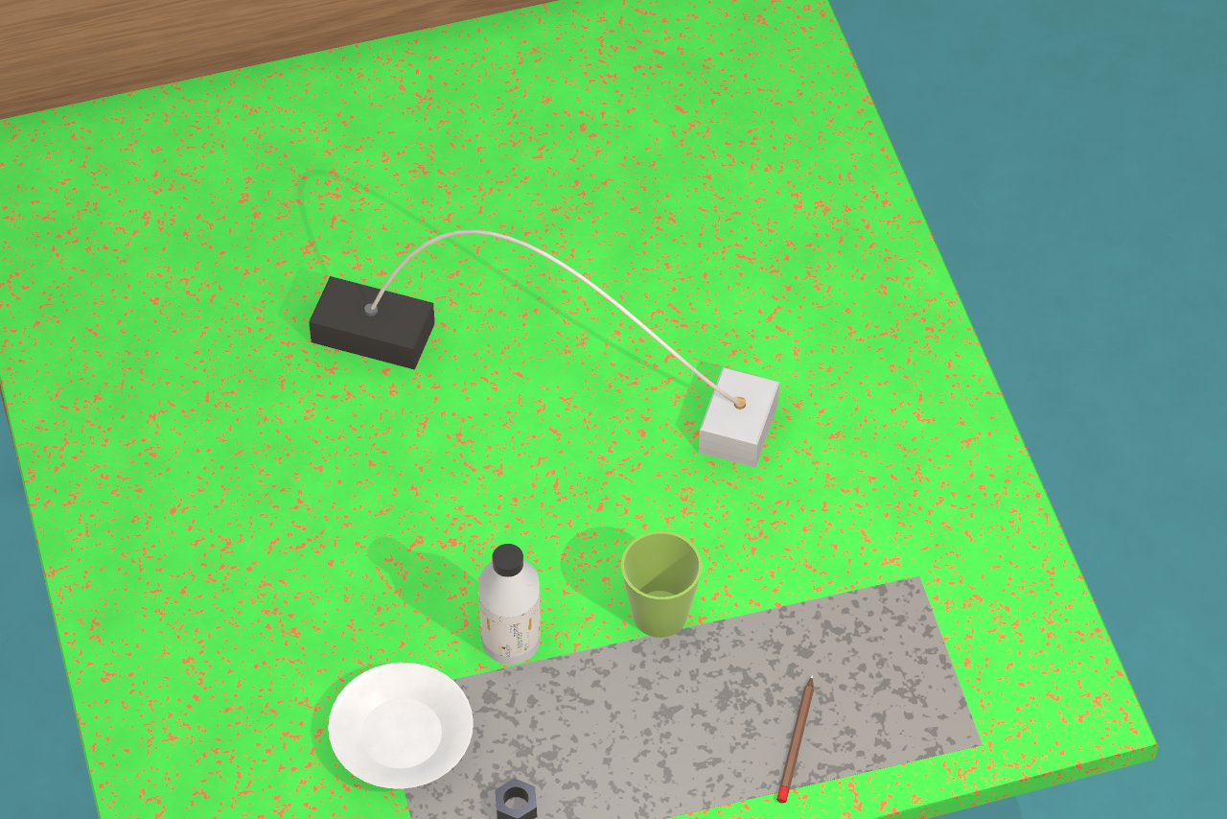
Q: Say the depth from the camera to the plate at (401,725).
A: 10.5ft.
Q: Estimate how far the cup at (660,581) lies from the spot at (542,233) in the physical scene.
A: 1.6ft.
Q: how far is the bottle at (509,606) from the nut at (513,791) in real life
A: 0.6ft.
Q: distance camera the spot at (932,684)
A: 10.6ft.
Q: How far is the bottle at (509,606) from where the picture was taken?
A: 10.4ft.
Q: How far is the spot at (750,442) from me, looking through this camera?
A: 11.0ft.
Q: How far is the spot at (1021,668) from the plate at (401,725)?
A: 2.0ft.
